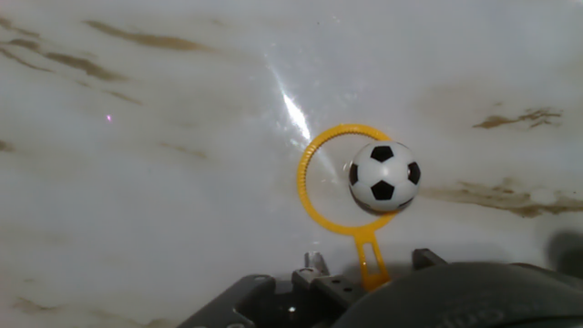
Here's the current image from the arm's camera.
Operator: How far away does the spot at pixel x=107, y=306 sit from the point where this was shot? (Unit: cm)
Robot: 22.7
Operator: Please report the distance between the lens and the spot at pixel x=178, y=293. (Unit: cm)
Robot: 22.5
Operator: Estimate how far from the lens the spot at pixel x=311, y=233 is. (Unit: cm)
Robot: 22.3
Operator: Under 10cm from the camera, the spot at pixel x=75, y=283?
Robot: No.
